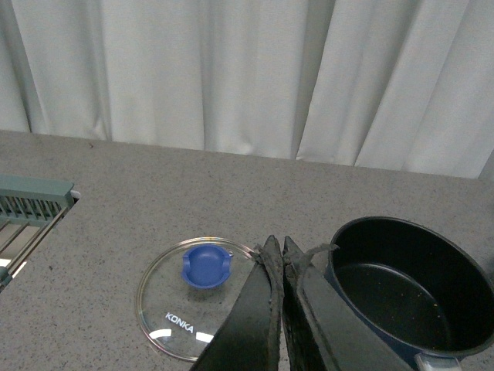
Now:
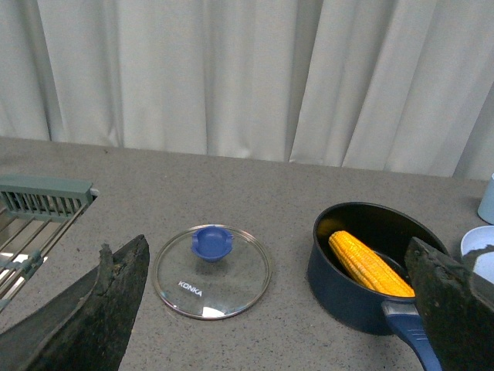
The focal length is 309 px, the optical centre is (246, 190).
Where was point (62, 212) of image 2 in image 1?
[41, 215]
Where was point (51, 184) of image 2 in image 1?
[26, 185]
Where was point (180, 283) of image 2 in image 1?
[167, 315]
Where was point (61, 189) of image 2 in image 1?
[37, 191]
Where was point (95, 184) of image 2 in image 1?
[76, 185]
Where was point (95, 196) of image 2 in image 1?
[76, 199]
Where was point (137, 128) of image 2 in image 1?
[125, 120]
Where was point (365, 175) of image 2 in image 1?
[381, 175]
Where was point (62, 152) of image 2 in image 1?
[42, 146]
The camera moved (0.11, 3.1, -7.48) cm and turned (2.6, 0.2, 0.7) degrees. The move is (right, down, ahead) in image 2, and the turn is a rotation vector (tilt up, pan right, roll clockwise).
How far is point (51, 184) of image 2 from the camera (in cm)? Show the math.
In image 1: (26, 185)
Lens distortion: small
Corrected for the turn = (26, 185) rotated by (-2.6, -0.2, -0.7) degrees = (24, 202)
Disparity in x = 24 - 51 = -27 px
Pixels from centre = 24 - 246 = -222 px
Depth = (focal length * move right - pixels from centre * move ahead) / disparity = (309 * 0.11 - (-222) * (-7.48)) / (-27) = (33.99 - 1660.56) / (-27) = -1626.57 / (-27) = 60.2 cm
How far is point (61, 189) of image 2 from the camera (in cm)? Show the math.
In image 1: (37, 191)
Lens distortion: small
Corrected for the turn = (37, 191) rotated by (-2.6, -0.2, -0.7) degrees = (35, 208)
Disparity in x = 35 - 61 = -26 px
Pixels from centre = 35 - 246 = -211 px
Depth = (focal length * move right - pixels from centre * move ahead) / disparity = (309 * 0.11 - (-211) * (-7.48)) / (-26) = (33.99 - 1578.28) / (-26) = -1544.29 / (-26) = 59.4 cm
